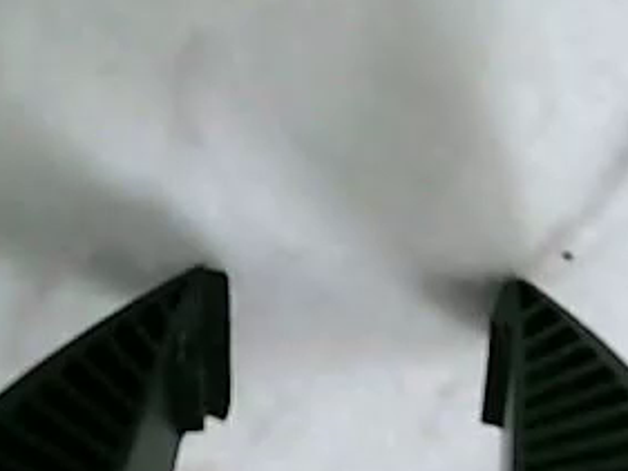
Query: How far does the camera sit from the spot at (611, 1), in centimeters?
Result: 10.2cm
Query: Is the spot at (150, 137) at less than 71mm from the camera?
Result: no
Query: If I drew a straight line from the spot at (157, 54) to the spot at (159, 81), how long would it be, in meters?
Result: 0.003m
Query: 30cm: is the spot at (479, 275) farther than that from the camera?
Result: no
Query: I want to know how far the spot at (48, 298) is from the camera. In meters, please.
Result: 0.126m
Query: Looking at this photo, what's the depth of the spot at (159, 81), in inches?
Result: 4.2in
